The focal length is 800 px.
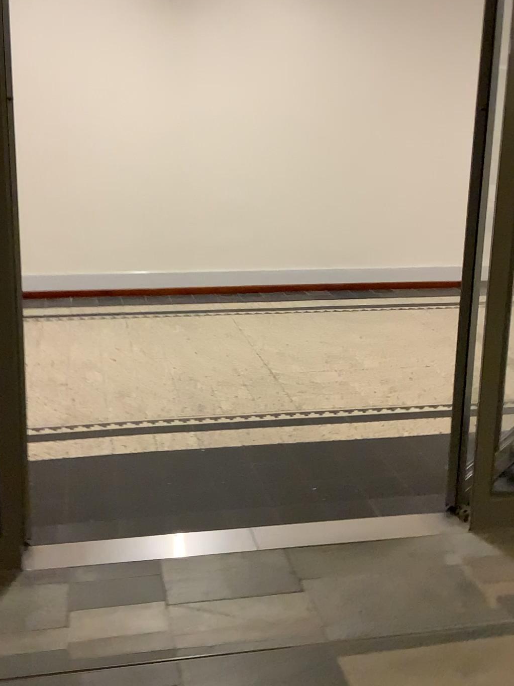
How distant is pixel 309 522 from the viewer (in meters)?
3.11

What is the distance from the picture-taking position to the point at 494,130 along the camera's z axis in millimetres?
2781

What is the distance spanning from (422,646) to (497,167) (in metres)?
1.60

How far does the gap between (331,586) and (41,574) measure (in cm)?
96

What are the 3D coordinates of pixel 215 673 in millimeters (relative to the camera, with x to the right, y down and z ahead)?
(-116, 909, 2294)

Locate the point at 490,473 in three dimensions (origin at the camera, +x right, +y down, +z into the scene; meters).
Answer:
(0.88, 0.48, 3.07)

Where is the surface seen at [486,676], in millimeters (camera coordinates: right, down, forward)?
(646, 936, 2348)

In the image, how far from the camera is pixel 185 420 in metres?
4.03

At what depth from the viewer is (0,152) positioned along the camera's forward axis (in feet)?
7.95

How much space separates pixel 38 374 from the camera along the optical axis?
4496 mm

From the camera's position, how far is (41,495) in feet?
10.5

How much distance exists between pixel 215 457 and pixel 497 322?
1.40m

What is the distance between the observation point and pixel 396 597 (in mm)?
2681

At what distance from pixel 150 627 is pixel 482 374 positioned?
144cm

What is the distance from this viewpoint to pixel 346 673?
7.65ft

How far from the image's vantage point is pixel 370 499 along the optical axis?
3324 millimetres
